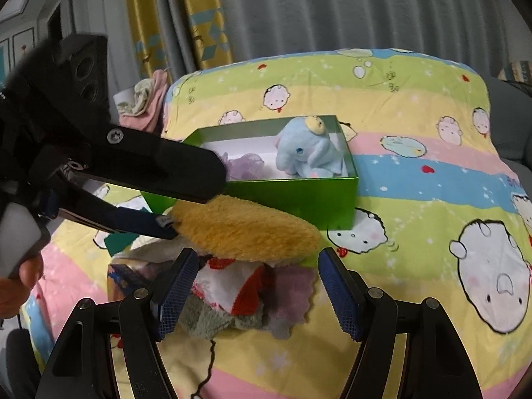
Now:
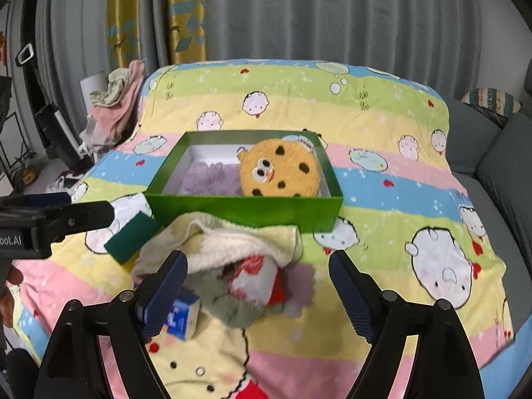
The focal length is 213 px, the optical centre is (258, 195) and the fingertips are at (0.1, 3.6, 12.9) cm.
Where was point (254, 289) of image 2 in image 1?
[216, 288]
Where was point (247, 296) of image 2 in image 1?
[206, 297]
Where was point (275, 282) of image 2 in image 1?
[247, 283]
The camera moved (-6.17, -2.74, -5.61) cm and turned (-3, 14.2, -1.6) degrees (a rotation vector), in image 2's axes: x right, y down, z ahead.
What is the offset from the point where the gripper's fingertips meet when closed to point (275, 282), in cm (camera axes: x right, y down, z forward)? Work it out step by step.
Same point in image 1: (247, 283)
Lens distortion: small
Corrected for the turn = (247, 283) rotated by (3, -14.2, 1.6) degrees = (191, 273)
Parallax in x = 191 − 275 = -84 px
Pixels from centre = 191 − 258 = -67 px
Depth = (focal length × move right − pixels from centre × move ahead) ÷ parallax = (213 × (-6.17) − (-67) × (-5.61)) ÷ (-84) = (-1314.21 − 375.87) ÷ (-84) = -1690.08 ÷ (-84) = 20.1 cm
Right of the camera ≈ 1.7 cm
Down from the camera ≈ 8.8 cm
Offset = (right, down, depth) − fingertips = (1.7, 8.8, 20.1) − (0.1, 3.6, 12.9) = (1.6, 5.2, 7.2) cm
Between the fingers? no
